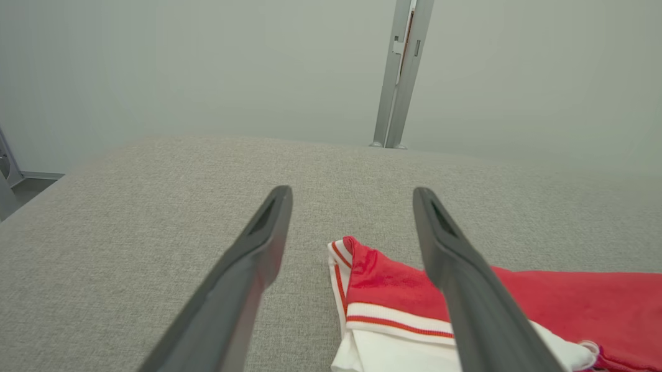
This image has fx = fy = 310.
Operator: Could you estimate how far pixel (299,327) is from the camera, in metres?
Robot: 0.216 metres
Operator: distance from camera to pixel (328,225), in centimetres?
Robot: 30.1 centimetres
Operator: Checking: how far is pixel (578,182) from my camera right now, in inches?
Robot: 17.4 inches
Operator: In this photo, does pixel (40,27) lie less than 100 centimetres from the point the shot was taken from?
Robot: yes
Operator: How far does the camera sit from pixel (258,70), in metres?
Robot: 0.715 metres
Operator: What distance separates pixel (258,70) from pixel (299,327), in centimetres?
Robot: 64.0 centimetres
